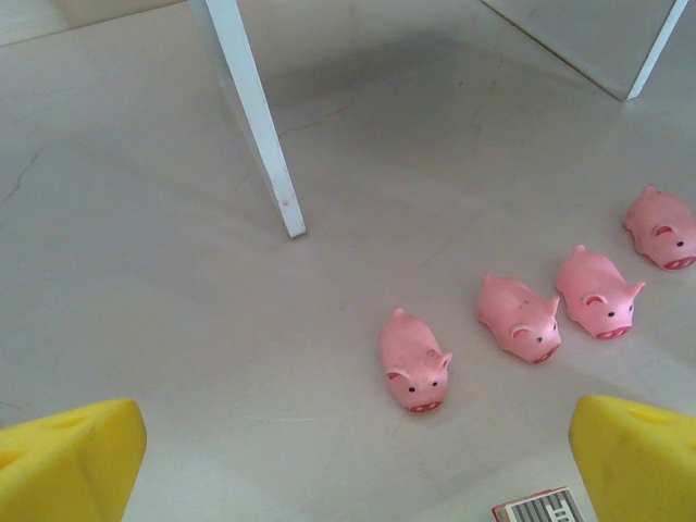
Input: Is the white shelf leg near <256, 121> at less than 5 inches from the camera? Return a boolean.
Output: False
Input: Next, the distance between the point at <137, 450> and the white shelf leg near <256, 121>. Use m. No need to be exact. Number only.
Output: 0.16
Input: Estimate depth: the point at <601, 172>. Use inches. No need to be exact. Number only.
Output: 12
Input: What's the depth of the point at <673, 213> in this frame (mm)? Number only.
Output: 238
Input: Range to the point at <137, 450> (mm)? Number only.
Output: 93
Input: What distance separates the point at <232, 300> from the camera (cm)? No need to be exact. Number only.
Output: 26
